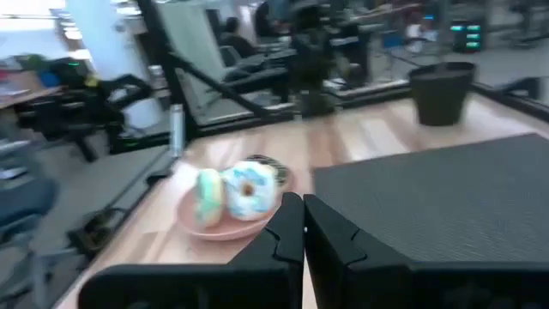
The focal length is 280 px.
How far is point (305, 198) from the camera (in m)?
0.102
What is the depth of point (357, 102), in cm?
72.5
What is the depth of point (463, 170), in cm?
39.0
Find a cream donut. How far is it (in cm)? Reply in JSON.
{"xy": [250, 179], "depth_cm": 37.8}
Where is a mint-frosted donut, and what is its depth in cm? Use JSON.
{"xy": [208, 210], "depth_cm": 36.9}
